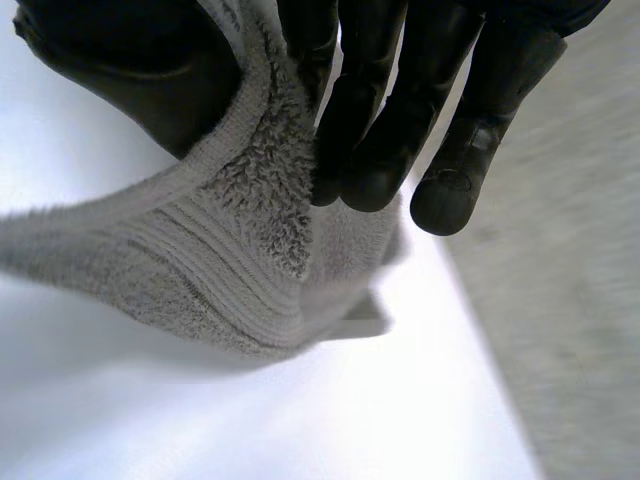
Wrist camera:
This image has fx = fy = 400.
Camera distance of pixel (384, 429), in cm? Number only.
40.1
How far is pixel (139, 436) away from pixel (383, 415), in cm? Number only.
24.3
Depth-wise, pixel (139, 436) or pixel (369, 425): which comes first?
pixel (139, 436)
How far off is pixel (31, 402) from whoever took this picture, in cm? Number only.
23.6
